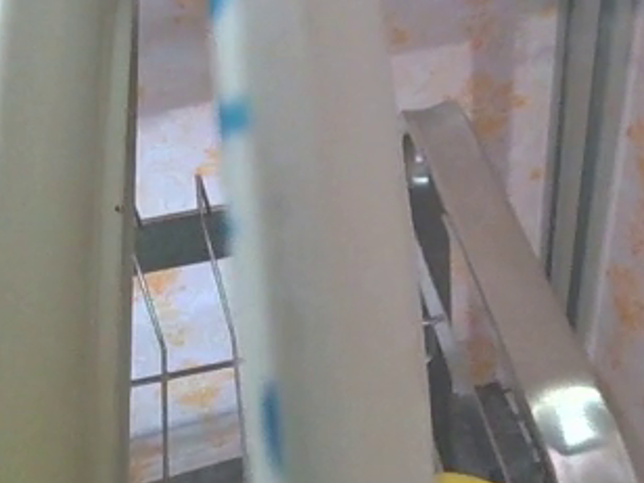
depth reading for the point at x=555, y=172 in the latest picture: 51 cm
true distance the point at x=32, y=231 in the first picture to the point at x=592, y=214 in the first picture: 48 cm
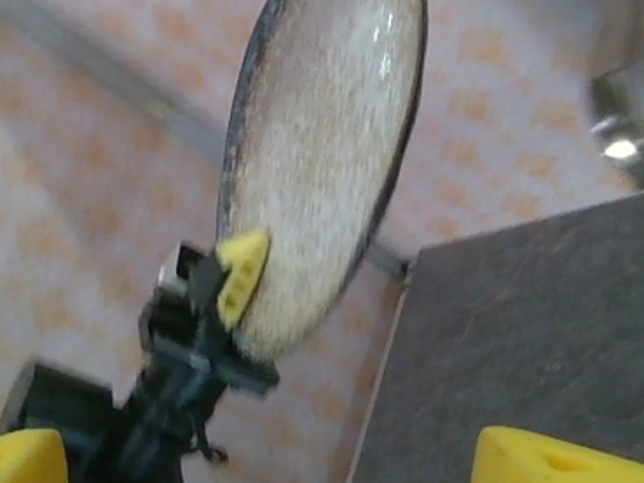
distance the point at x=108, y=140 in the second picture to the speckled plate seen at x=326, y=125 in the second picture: 60 cm
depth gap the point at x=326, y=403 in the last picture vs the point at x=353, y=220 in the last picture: 70 cm
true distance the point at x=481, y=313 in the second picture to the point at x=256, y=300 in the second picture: 56 cm
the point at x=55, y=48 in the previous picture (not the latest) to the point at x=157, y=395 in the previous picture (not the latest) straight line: 52 cm
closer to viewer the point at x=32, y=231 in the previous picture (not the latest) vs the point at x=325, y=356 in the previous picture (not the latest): The point at x=325, y=356 in the previous picture (not the latest)
